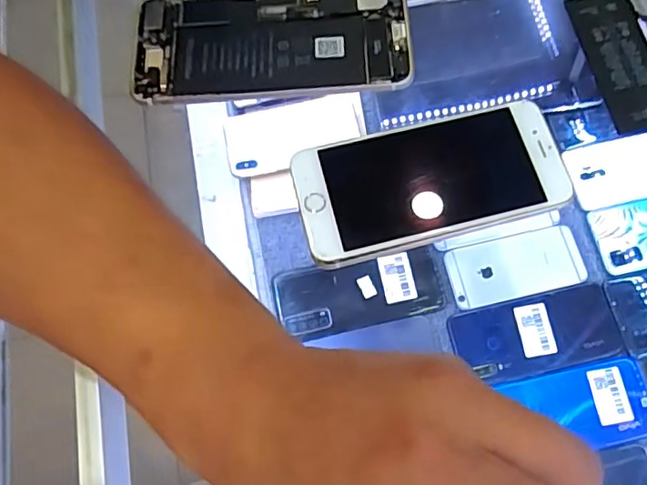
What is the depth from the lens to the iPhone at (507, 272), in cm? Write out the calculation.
Opposite edges: (449, 283), (579, 251)
Physical span across the line of sight: about 13.5 cm
Apparent span = sqrt((579 - 449)^2 + (283 - 251)^2) = 134 px
Focal length: about 570 px
Depth = focal length * physical span / apparent span = 570 * 13.5 / 134 = 57.4 cm
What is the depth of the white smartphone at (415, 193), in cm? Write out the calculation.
Opposite edges: (299, 213), (559, 153)
Physical span across the line of sight: about 13.5 cm
Apparent span = sqrt((559 - 299)^2 + (213 - 153)^2) = 267 px
Depth = focal length * physical span / apparent span = 570 * 13.5 / 267 = 28.8 cm
